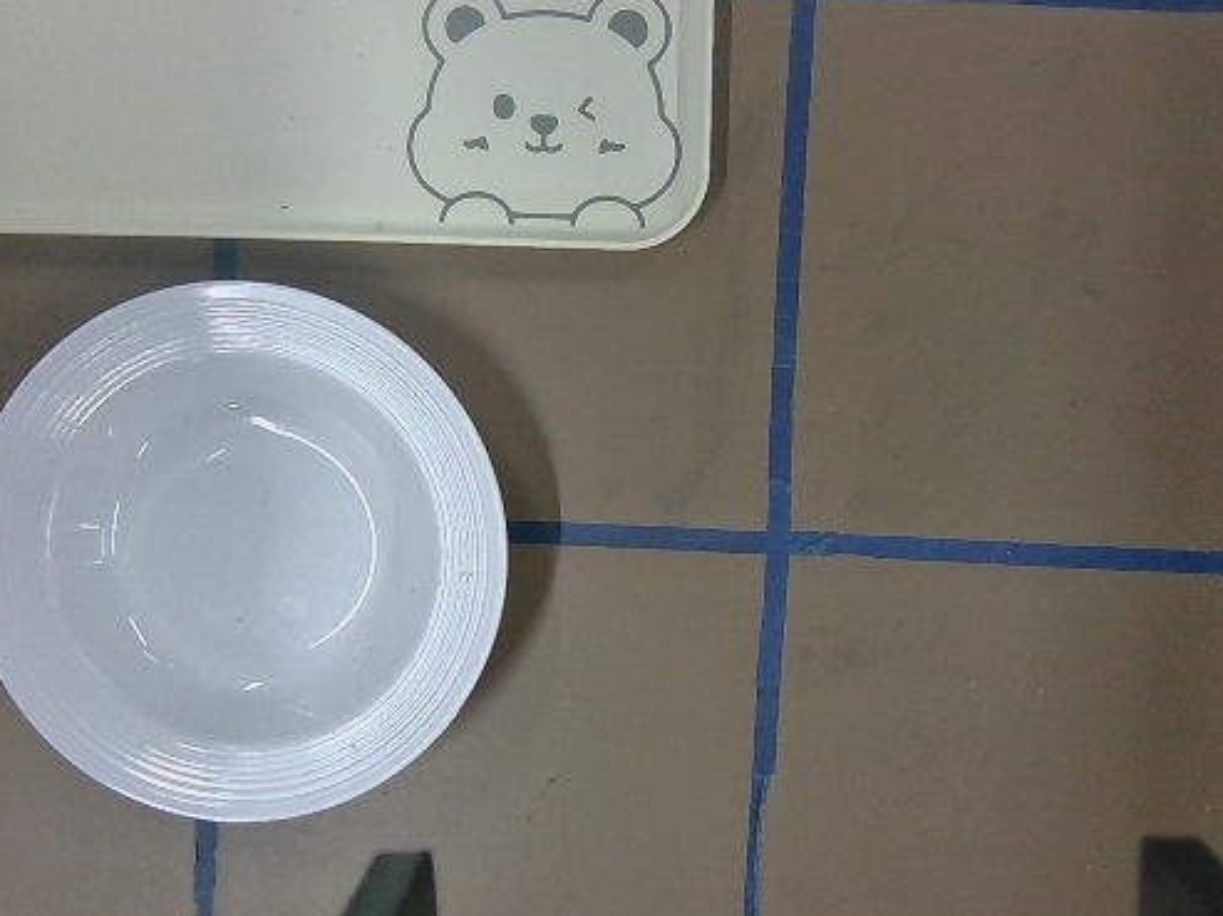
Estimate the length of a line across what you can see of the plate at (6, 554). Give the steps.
Actual span: about 22.4 cm
Opposite edges: (236, 281), (236, 822)
Apparent span = 822 - 281 = 541 px
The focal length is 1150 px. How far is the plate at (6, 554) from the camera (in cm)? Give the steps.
Depth = focal length * actual span / apparent span = 1150 * 22.4 / 541 = 47.6 cm
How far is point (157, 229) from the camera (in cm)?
49.7
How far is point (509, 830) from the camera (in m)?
0.510
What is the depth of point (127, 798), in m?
0.513
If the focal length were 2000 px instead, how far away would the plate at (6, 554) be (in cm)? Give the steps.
Depth = focal length * actual span / apparent span = 2000 * 22.4 / 541 = 82.8 cm
